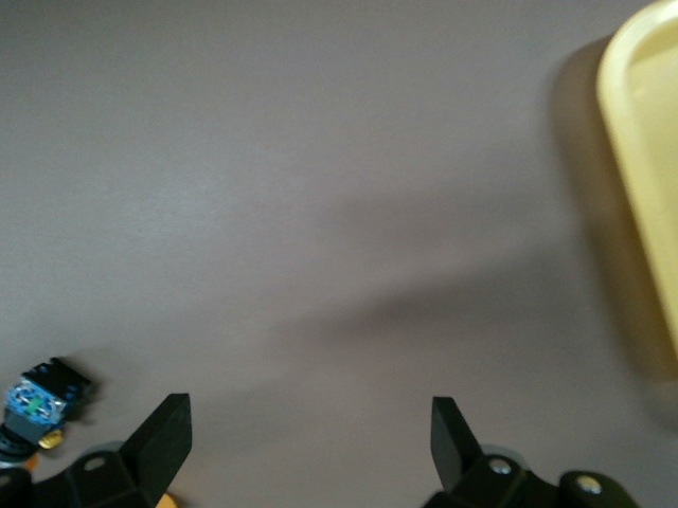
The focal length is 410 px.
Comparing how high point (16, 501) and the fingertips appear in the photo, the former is lower.
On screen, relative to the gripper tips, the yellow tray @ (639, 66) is higher.
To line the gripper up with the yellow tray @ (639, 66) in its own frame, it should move 19 centimetres to the right and 16 centimetres up.
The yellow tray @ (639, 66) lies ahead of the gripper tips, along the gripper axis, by 9 centimetres.
